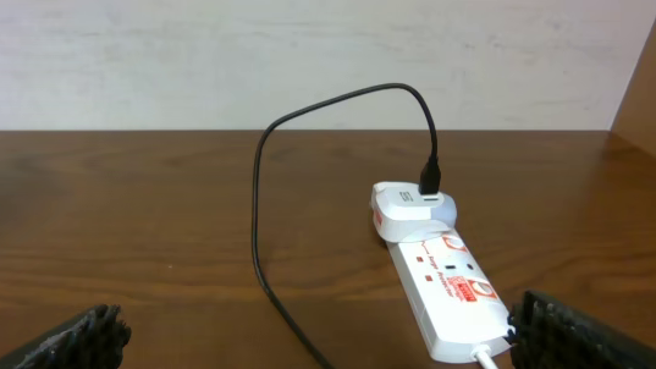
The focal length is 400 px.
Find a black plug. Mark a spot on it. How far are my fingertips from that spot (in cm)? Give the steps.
Where the fingertips would meet: at (304, 336), depth ≈ 9.5 cm
Black plug: at (429, 175), depth ≈ 34.5 cm
Ahead = object depth − fingertip depth = 34.5 − 9.5 = 25.0 cm
Right of the fingertips ≈ 10.8 cm
Down from the fingertips ≈ -4.8 cm
Distance = √(ahead² + right² + down²) = √(25.0² + 10.8² + (-4.8)²) = 27.7 cm
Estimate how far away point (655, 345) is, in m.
0.292
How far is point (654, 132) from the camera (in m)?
0.578
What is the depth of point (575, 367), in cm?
7.1
